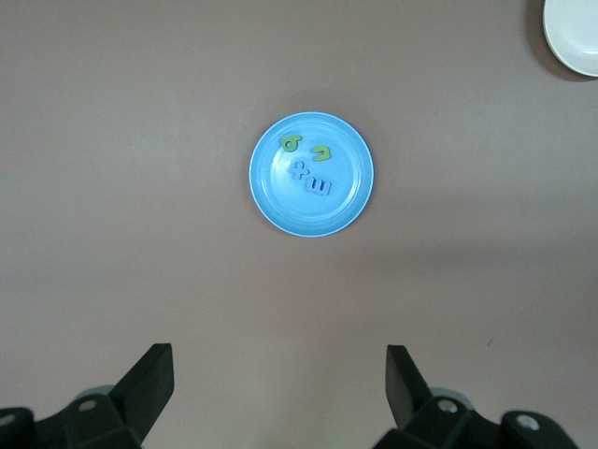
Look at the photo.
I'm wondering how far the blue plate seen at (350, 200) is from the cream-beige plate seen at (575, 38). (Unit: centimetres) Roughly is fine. 42
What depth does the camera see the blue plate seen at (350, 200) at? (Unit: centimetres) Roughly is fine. 60
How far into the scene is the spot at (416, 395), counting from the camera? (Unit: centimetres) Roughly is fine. 11
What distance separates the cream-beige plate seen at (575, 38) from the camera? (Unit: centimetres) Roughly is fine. 55
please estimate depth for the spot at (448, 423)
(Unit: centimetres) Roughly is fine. 10
